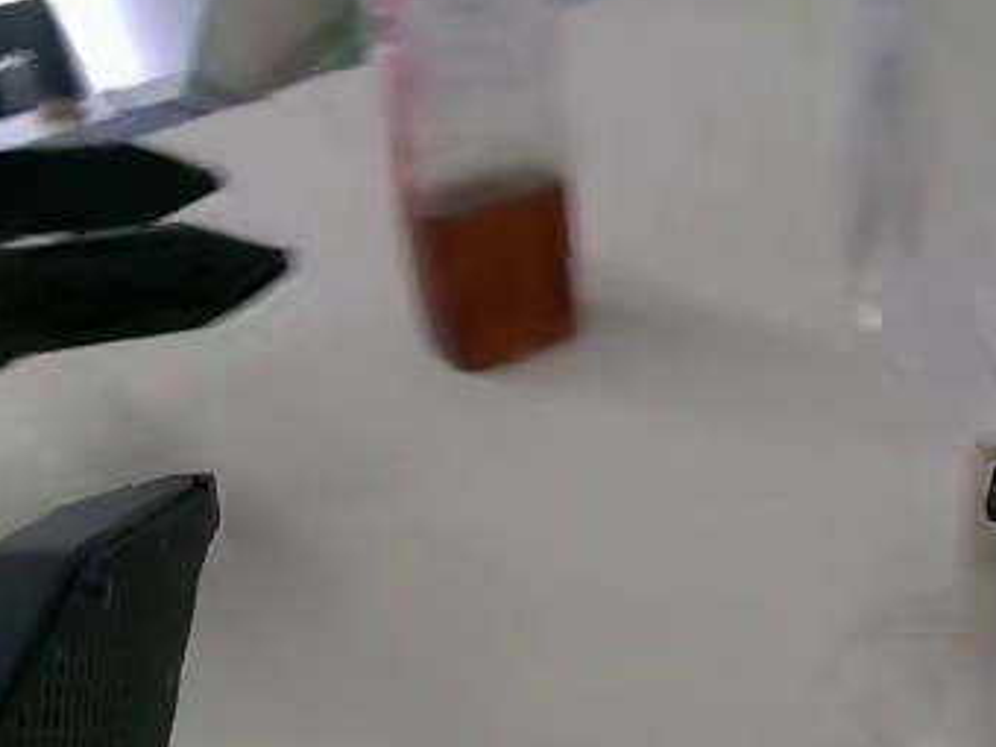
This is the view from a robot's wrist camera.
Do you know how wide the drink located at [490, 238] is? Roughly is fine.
Around 5 cm, I'd say.

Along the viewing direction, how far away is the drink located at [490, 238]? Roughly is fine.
It's roughly 38 cm from the lens.

